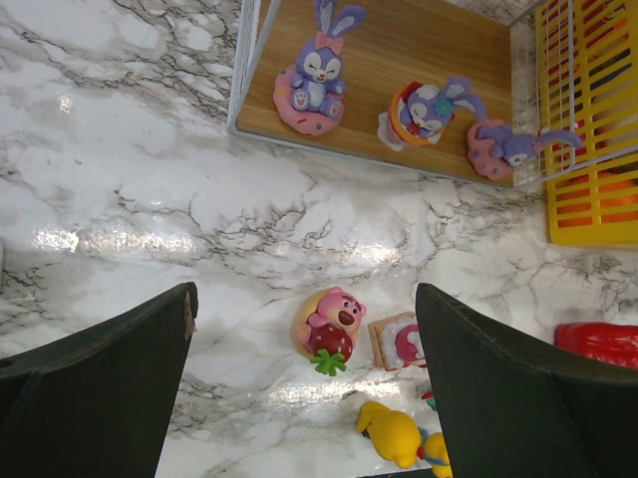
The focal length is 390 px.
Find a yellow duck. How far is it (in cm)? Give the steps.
Pixel: (393, 432)
Edge pixels: (358, 417), (418, 449)
Apparent size = √((418 − 358)² + (449 − 417)²) = 68 px
Actual size ≈ 5.4 cm
Distance from the camera = focal length × actual size / apparent size = 390 × 5.4 / 68 = 31.0 cm
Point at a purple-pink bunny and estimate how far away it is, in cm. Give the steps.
Pixel: (431, 107)
Edge pixels: (403, 126), (472, 93)
Apparent size = √((472 − 403)² + (126 − 93)²) = 76 px
Actual size ≈ 6.0 cm
Distance from the camera = focal length × actual size / apparent size = 390 × 6.0 / 76 = 30.8 cm
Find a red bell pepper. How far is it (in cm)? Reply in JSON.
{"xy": [599, 341], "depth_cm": 38.0}
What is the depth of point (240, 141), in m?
0.33
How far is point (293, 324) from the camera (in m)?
0.32
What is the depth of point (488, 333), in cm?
9.3
